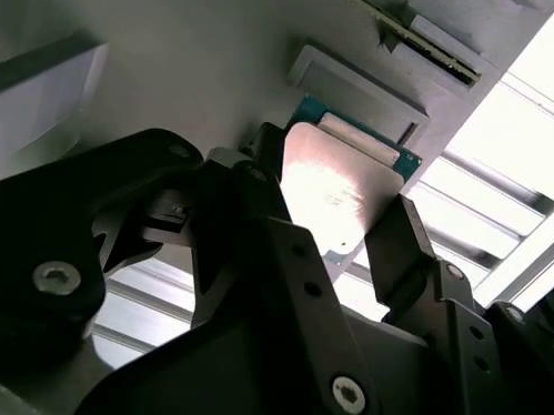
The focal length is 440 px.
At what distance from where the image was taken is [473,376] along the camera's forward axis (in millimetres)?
76

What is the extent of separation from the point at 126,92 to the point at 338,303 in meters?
0.15

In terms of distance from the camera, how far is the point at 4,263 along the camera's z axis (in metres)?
0.07

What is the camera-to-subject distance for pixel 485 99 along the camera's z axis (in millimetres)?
180

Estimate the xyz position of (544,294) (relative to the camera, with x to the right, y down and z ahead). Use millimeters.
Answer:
(147, 48, 232)

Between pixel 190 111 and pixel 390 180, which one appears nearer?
pixel 390 180

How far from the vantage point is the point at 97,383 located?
6.4 cm

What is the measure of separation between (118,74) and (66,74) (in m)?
0.03

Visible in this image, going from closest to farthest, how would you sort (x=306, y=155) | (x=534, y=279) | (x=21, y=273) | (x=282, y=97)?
(x=21, y=273)
(x=306, y=155)
(x=282, y=97)
(x=534, y=279)

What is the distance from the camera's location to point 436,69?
149mm

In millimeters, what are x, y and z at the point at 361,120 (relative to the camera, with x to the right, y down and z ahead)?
(33, -34, 172)

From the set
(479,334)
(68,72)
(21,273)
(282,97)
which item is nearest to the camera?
(21,273)

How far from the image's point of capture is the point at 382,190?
145 mm

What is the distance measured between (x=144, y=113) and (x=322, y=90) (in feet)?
0.26

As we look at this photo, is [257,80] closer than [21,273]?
No

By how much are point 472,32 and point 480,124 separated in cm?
4.2

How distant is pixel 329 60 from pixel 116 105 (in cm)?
9.3

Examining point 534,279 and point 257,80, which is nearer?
point 257,80

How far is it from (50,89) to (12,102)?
2.2 centimetres

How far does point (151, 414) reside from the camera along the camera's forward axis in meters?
0.06

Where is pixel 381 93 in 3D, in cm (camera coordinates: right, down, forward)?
(4.0, -4.3, 16.6)

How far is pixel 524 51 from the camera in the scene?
0.17 metres

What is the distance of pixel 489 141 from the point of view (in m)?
0.19
